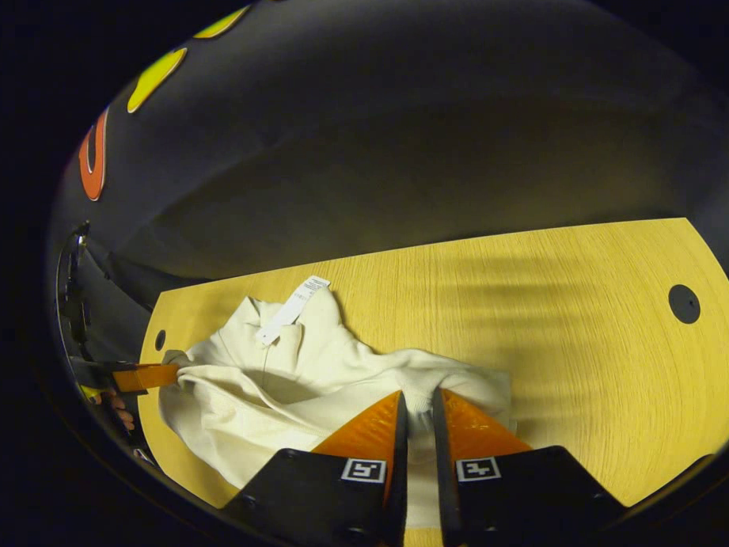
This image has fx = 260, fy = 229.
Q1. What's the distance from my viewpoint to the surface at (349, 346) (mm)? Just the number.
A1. 225

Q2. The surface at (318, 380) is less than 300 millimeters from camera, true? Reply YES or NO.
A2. YES

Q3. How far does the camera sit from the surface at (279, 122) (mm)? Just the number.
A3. 162

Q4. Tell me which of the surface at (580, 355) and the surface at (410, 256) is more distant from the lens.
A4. surface at (410, 256)

